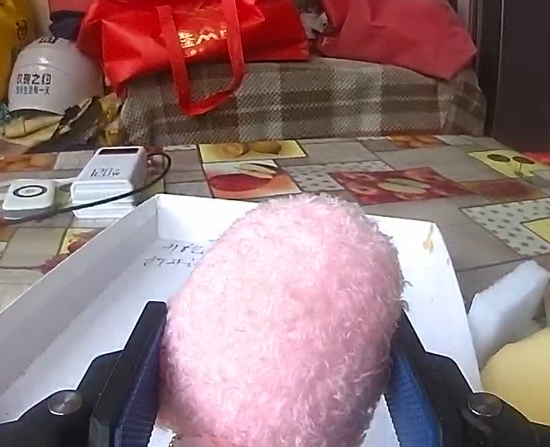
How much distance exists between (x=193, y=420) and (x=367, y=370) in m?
0.04

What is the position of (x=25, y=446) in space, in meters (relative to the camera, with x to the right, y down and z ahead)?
(-0.041, 0.038, 0.064)

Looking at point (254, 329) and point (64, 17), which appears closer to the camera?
point (254, 329)

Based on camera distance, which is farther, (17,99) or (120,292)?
(17,99)

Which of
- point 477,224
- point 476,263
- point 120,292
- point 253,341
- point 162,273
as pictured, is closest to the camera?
point 253,341

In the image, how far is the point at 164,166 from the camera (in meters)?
0.64

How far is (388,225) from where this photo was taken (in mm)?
384

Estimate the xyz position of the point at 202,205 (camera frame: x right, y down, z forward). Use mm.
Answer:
(-64, -15, 413)

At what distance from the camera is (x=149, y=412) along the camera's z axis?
92 mm

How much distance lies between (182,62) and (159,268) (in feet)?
1.67

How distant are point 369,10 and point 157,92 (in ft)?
1.42

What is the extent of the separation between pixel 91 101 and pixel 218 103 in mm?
288

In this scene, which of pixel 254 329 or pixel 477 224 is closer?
pixel 254 329

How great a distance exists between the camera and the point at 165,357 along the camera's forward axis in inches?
3.90

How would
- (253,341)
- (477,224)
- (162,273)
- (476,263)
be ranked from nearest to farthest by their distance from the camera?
(253,341) → (162,273) → (476,263) → (477,224)

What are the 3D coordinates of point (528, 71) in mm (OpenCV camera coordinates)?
(578, -340, 921)

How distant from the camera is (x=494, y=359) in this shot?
222 millimetres

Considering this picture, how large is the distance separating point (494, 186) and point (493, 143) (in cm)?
24.9

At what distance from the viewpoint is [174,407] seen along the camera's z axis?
0.09m

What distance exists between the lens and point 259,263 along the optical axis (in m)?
0.10

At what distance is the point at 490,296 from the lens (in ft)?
0.84

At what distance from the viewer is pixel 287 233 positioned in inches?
4.20

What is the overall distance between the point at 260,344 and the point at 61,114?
894mm
